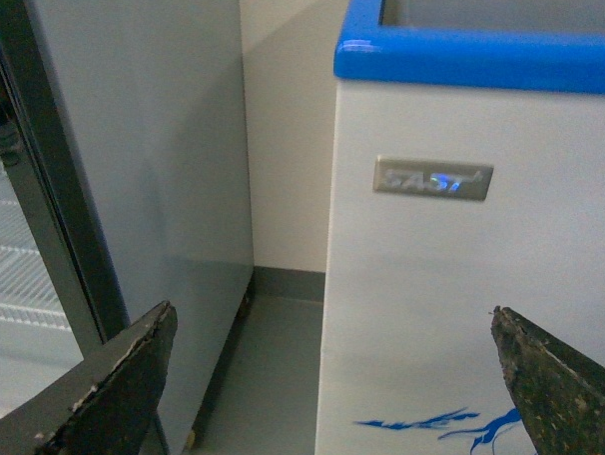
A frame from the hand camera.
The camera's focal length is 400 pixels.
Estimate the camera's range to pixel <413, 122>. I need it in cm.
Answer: Its depth is about 22.5 cm.
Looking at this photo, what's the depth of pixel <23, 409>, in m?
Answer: About 0.063 m.
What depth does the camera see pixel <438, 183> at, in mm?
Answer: The camera is 242 mm from pixel <438, 183>.
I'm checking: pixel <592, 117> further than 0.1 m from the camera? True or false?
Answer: True
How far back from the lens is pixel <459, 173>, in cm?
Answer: The depth is 23.7 cm.
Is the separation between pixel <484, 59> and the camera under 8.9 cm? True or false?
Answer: False
